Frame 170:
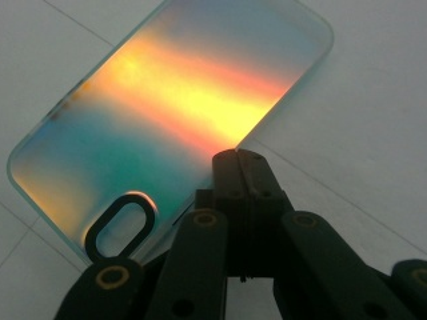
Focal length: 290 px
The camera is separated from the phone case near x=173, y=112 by 135 millimeters.
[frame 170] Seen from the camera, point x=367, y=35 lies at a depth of 136 millimeters.
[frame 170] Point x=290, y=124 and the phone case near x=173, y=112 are 54 millimeters apart.
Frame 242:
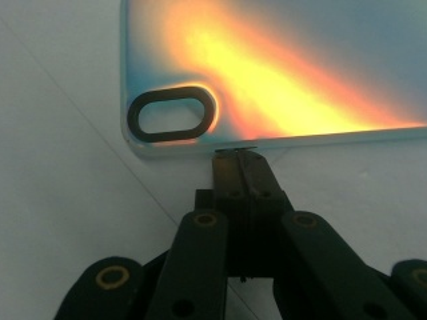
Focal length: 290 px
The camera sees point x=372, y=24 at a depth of 113 millimeters.
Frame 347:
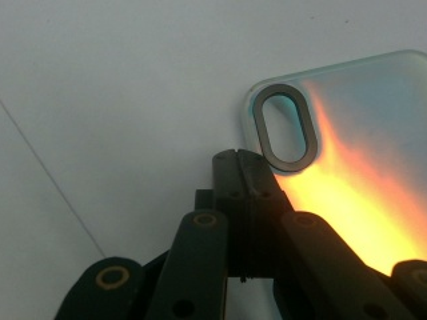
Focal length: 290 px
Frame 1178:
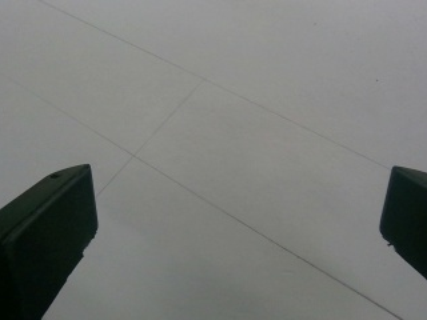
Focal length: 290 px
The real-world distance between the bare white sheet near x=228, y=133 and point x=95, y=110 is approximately 109 millimeters.
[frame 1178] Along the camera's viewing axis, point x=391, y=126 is 231 millimeters out.
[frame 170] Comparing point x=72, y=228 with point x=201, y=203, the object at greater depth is point x=72, y=228.
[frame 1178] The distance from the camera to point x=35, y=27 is 282 millimeters.
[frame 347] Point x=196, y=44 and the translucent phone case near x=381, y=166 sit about 88 millimeters from each other.
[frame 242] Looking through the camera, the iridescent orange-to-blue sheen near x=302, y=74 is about 113 millimeters away.
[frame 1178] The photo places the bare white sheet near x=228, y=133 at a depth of 223 millimeters.
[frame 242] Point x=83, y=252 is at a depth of 116 millimeters.
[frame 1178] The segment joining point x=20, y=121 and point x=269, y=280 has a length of 217 millimeters.
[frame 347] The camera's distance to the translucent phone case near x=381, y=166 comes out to 110 millimeters.
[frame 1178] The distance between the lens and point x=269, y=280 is 172 millimeters.
